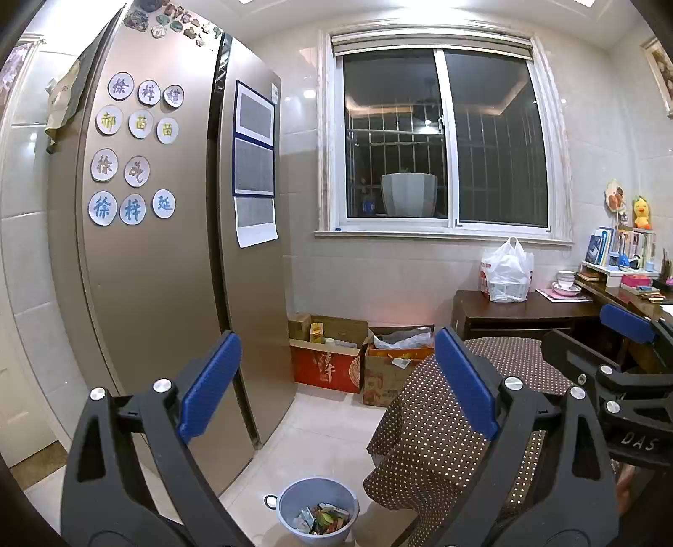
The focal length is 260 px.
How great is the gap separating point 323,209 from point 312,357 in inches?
35.05

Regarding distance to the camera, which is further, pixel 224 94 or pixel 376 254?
pixel 376 254

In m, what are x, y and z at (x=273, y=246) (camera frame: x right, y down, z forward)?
(-0.294, -0.057, 1.133)

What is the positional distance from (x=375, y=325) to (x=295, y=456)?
91.9cm

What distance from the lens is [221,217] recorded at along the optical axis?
0.786 metres

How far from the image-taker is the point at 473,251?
52.17 inches

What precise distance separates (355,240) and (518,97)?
148.3cm

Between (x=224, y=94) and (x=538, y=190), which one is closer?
(x=224, y=94)

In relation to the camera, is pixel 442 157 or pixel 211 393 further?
pixel 442 157

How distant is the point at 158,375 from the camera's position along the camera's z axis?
524 mm

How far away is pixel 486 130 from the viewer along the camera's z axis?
1268 mm

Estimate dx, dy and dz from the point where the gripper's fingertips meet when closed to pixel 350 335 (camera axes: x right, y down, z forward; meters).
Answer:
(0.072, 0.450, 1.482)

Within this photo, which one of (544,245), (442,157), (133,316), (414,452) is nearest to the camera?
(414,452)

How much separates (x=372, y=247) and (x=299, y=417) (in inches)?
41.88

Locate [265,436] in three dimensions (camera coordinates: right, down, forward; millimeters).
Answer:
(-362, 866, 1013)

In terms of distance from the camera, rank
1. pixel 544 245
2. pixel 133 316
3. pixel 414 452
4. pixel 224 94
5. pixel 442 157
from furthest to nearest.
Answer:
pixel 442 157
pixel 544 245
pixel 224 94
pixel 133 316
pixel 414 452

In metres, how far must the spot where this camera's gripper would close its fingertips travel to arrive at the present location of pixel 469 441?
0.394

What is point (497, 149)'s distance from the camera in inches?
50.12

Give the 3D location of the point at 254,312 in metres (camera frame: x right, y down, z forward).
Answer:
(-0.343, 0.214, 1.001)

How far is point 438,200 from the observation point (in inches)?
60.29

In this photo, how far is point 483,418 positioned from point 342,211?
1.616 meters

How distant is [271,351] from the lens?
3.723 ft

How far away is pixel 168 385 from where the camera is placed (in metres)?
0.069

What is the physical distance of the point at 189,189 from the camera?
64.2cm

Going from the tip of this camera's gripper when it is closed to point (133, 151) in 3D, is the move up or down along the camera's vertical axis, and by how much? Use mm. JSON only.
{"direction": "up", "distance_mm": 293}

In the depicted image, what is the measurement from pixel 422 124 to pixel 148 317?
169.3cm

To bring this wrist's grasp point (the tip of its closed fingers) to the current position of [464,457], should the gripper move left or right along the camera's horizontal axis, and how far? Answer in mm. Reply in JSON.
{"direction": "right", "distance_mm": 198}
